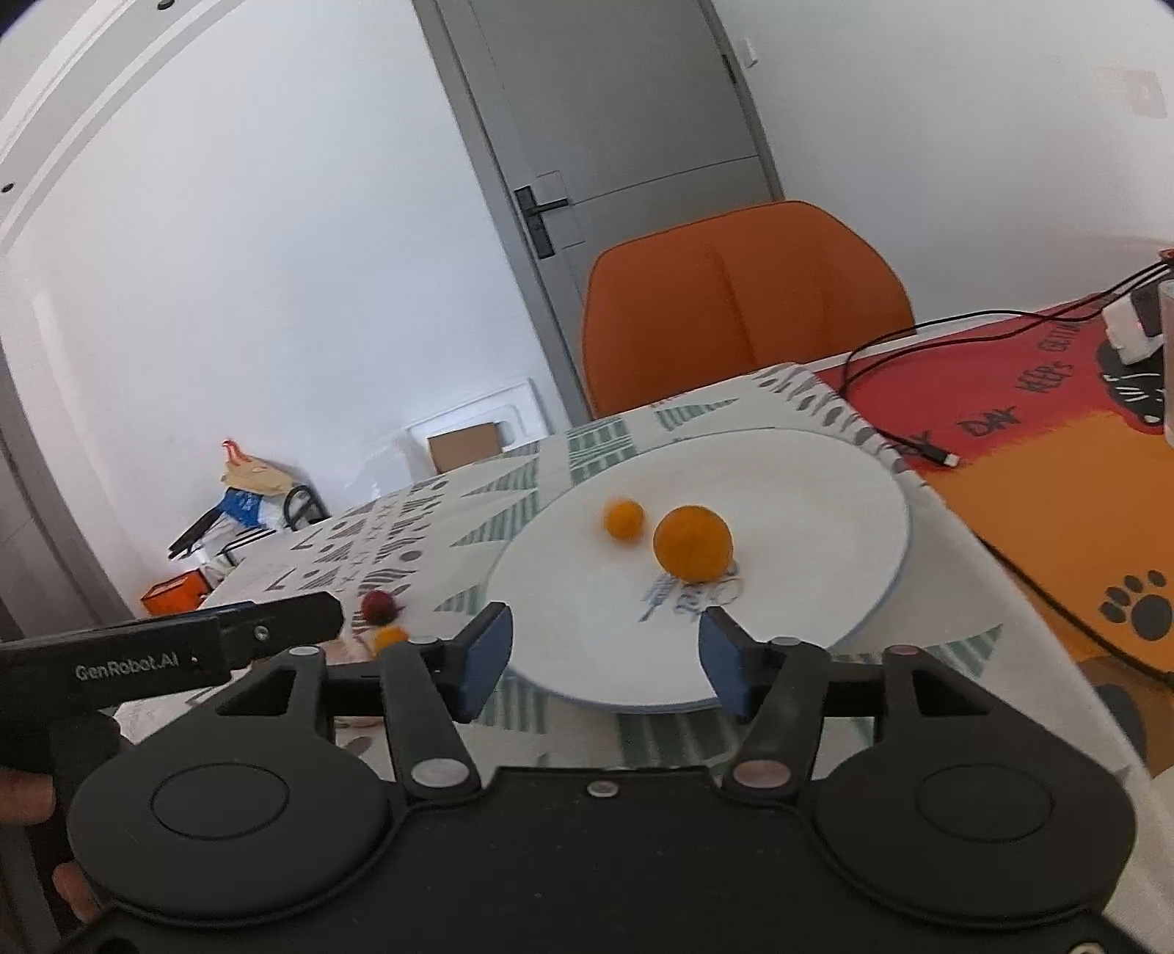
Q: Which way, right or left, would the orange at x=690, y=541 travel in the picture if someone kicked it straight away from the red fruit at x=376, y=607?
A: right
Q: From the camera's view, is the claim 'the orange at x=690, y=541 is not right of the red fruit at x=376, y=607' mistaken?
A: yes
